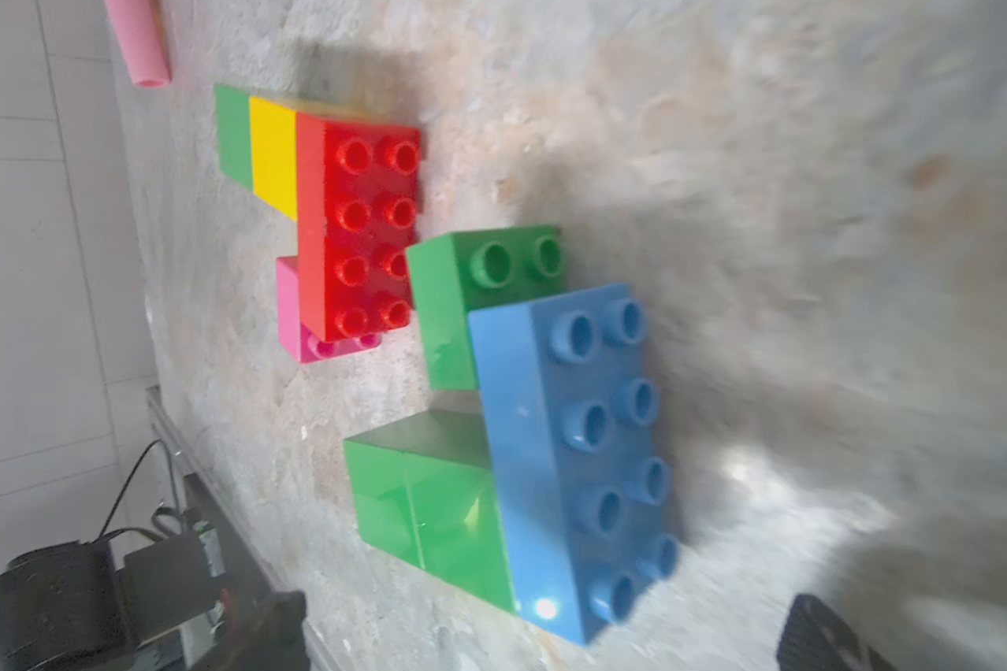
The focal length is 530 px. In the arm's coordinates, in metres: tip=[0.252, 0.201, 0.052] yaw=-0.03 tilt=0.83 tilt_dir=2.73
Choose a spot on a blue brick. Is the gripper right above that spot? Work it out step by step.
Blue brick: pixel (564, 451)
Spot straight below the gripper: (566, 597)
Offset right in the image ≈ -0.003 m
Offset up in the image ≈ 0.026 m
Image right, in the arm's axes = (cos(yaw), sin(yaw)) = (cos(-0.03), sin(-0.03)) = (1.000, -0.030)
Image up, in the arm's axes = (-sin(yaw), cos(yaw)) = (0.030, 1.000)
Move = offset right · image right + offset up · image up = -0.003 · (1.000, -0.030) + 0.026 · (0.030, 1.000) = (-0.002, 0.026) m
New position = tip + move = (0.252, 0.201) + (-0.002, 0.026) = (0.250, 0.227) m
Length of the move = √((-0.002)² + 0.026²) = 0.026 m
Lined up (within 0.02 m)? 0.026 ≥ 0.02, so no
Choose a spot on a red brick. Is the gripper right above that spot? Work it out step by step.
Red brick: pixel (367, 222)
Spot straight below the gripper: (566, 597)
Offset right in the image ≈ -0.096 m
Offset up in the image ≈ 0.062 m
Image right, in the arm's axes = (cos(yaw), sin(yaw)) = (cos(-0.03), sin(-0.03)) = (1.000, -0.030)
Image up, in the arm's axes = (-sin(yaw), cos(yaw)) = (0.030, 1.000)
Move = offset right · image right + offset up · image up = -0.096 · (1.000, -0.030) + 0.062 · (0.030, 1.000) = (-0.094, 0.065) m
New position = tip + move = (0.252, 0.201) + (-0.094, 0.065) = (0.158, 0.266) m
Length of the move = √((-0.094)² + 0.065²) = 0.114 m
Lined up (within 0.02 m)? 0.114 ≥ 0.02, so no
